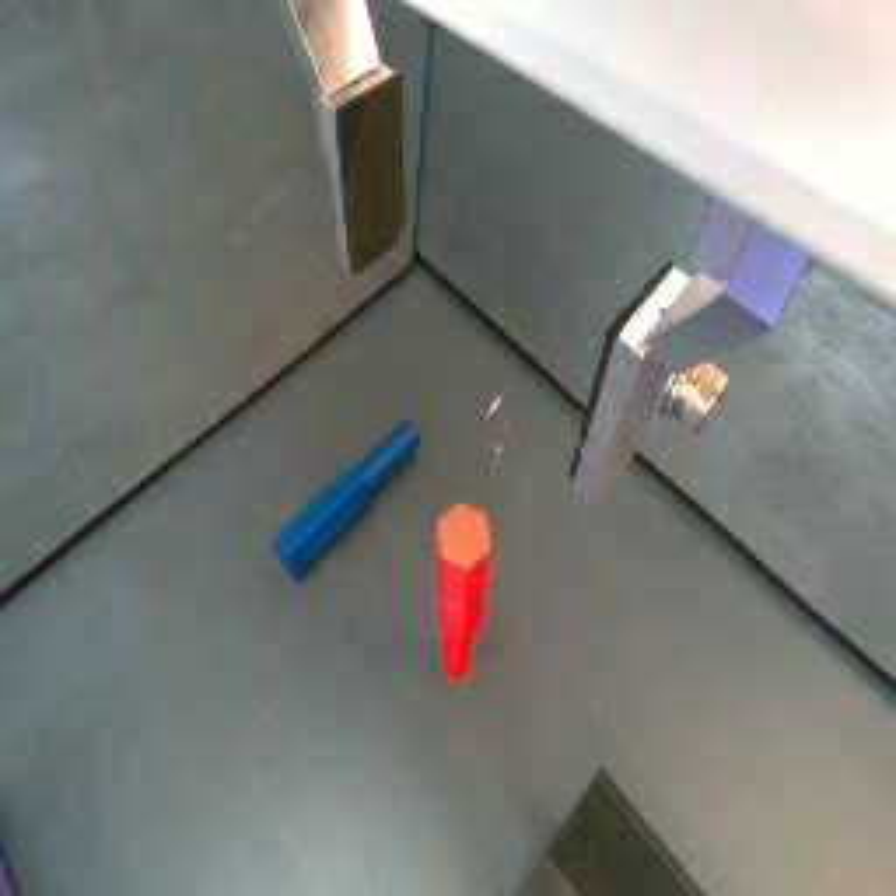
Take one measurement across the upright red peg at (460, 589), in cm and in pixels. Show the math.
Physical size ≈ 2.2 cm
Edges: (435, 589), (488, 589)
Size in pixels = 488 - 435 = 53 px
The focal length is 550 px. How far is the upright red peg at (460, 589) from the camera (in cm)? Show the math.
Depth = focal length * physical size / size in pixels = 550 * 2.2 / 53 = 22.8 cm
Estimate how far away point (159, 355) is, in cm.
33.8
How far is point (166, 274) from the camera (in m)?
0.339
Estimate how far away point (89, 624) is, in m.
0.302
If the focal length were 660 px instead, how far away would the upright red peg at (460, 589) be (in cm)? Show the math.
Depth = focal length * physical size / size in pixels = 660 * 2.2 / 53 = 27.4 cm
